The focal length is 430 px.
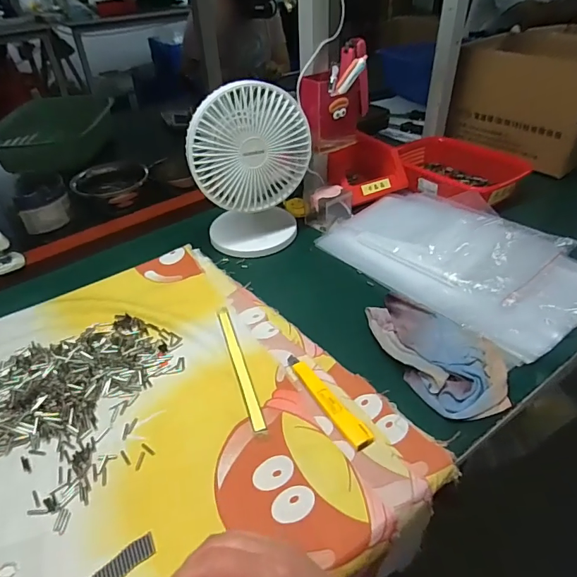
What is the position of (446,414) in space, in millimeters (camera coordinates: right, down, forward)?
(150, 120, 412)

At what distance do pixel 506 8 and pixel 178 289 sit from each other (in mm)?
2354

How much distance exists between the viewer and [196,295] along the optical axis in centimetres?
58.0

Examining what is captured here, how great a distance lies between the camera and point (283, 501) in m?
0.362

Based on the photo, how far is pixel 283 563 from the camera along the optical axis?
25.2 centimetres

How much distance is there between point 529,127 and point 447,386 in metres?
0.603

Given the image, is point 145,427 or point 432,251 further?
point 432,251

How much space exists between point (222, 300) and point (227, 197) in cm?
14.2

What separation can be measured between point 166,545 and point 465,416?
0.285 metres

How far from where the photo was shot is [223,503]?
365mm

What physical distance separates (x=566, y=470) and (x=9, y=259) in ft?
7.574

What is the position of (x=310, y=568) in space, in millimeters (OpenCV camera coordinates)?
(13, 171, 264)

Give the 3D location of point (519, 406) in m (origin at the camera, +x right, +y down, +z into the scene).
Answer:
(0.227, 0.116, 0.425)

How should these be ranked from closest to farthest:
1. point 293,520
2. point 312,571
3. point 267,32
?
point 312,571
point 293,520
point 267,32

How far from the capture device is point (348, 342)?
0.688 m

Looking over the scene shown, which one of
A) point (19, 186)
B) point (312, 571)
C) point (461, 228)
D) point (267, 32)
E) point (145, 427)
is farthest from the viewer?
point (267, 32)

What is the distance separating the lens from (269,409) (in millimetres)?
434

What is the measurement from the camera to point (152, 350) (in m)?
0.501

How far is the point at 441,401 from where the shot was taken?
0.419 meters

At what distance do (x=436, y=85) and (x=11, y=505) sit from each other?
0.864 m

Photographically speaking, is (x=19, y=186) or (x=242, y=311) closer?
(x=242, y=311)

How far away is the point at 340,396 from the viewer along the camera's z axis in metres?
0.436

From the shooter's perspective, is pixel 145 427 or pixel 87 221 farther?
pixel 87 221
